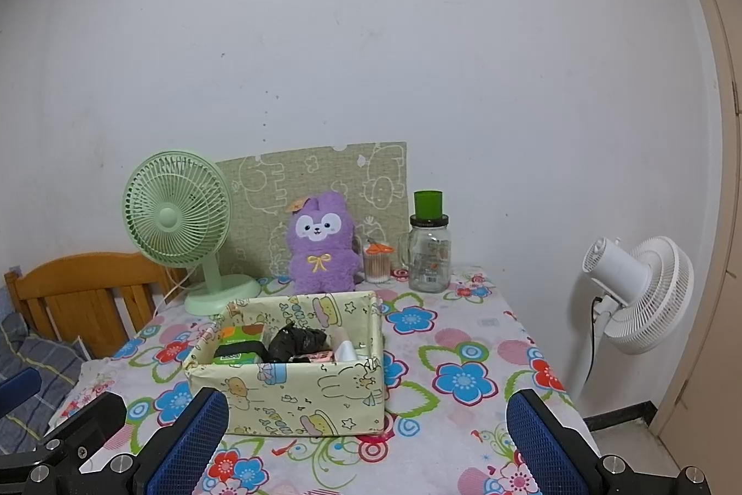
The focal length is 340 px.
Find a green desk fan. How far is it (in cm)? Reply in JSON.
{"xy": [178, 222], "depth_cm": 50.0}
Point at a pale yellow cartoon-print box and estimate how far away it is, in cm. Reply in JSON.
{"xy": [292, 390], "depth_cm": 30.0}
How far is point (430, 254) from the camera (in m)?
0.612
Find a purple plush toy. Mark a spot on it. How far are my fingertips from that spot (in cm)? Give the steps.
Where the fingertips would meet: at (369, 388), depth: about 12.9 cm
Purple plush toy: at (322, 244), depth: about 63.5 cm
Forward = object depth - fingertip depth = 63.5 - 12.9 = 50.6 cm
Right of the fingertips: about -8.7 cm
Down from the fingertips: about -13.4 cm
Straight-line distance = sqrt(forward^2 + right^2 + down^2) = sqrt(50.6^2 + (-8.7)^2 + (-13.4)^2) = 53.1 cm
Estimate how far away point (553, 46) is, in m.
0.533
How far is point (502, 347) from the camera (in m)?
0.457
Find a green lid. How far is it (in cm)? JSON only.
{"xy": [429, 206], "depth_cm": 58.1}
